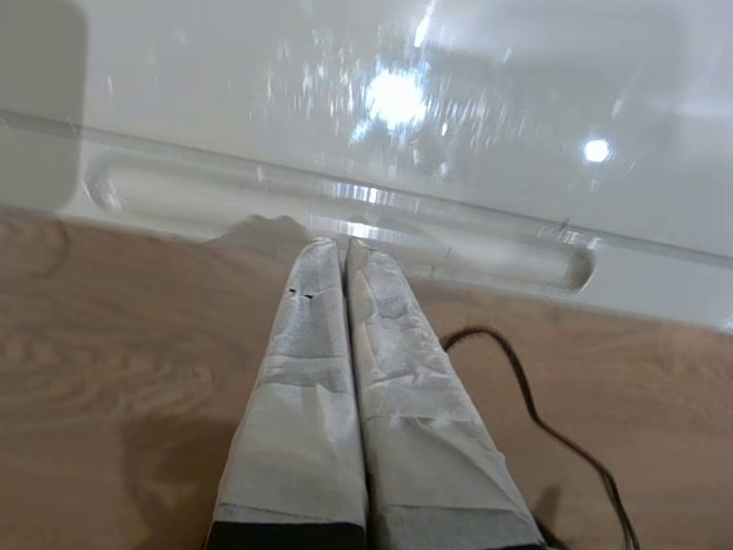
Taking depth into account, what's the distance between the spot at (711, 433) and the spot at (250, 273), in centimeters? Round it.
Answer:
77 cm
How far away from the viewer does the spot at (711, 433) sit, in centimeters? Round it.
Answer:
104 cm
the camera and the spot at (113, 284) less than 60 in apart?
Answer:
Yep
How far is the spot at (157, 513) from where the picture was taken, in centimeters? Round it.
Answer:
80 cm
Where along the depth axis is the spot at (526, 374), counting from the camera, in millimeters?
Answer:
911 mm
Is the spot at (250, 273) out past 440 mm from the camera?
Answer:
Yep
